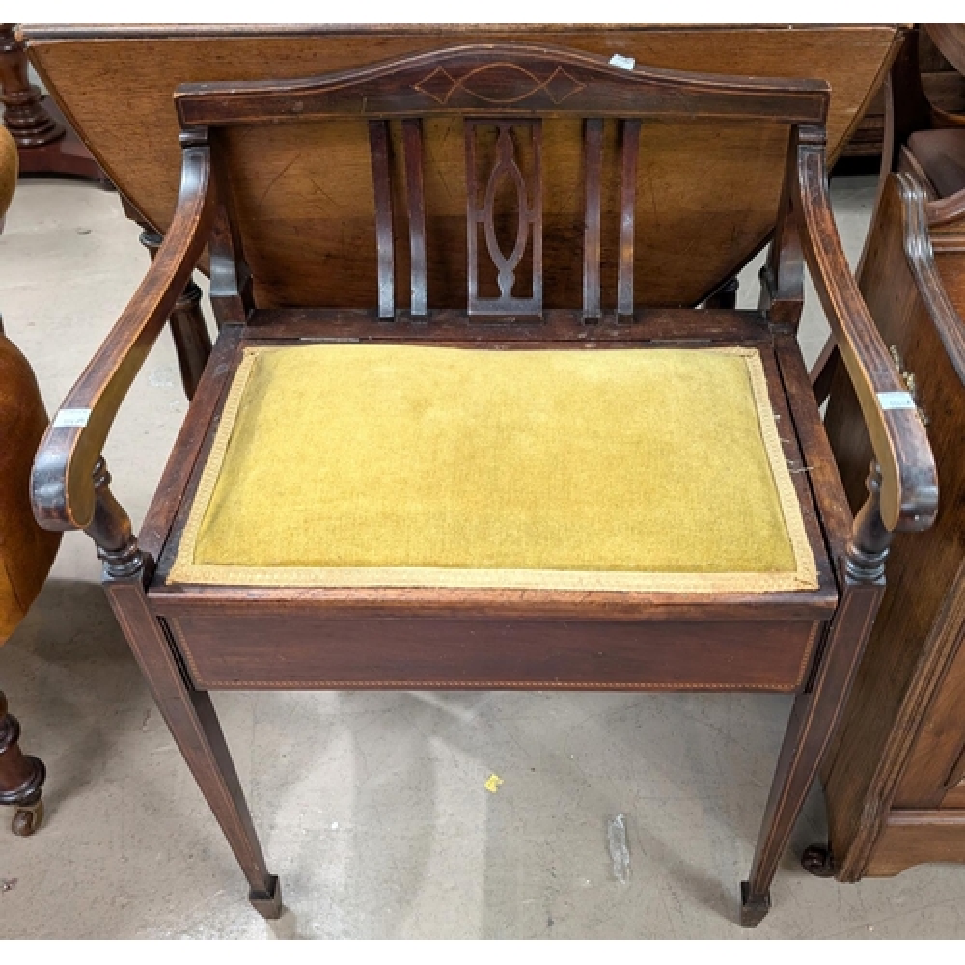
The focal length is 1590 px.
**Next: overall length of the arched top rail.**
50.4 cm

**how far is the upholstered seat cushion @ (500, 471) from the arched top rail @ (506, 91) in real life**
30.4 cm

**Estimate the physical length of the upholstered seat cushion from the picture.**
42.8 cm

**How much distance separates the camera from the arched top rail?**
123.3 cm

**how far away is the upholstered seat cushion from the camera in this shot**
116.4 cm

